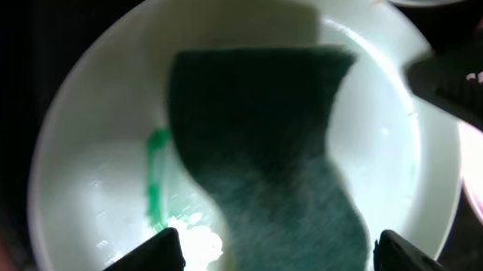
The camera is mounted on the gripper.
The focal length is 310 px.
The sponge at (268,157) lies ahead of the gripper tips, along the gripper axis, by 2.7 cm.
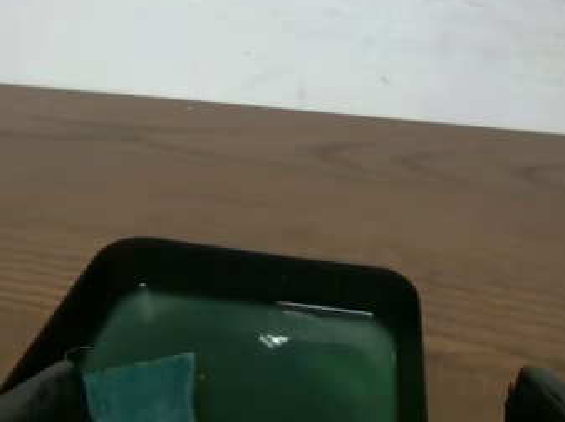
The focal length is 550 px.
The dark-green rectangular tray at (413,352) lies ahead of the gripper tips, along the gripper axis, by 15.3 cm.
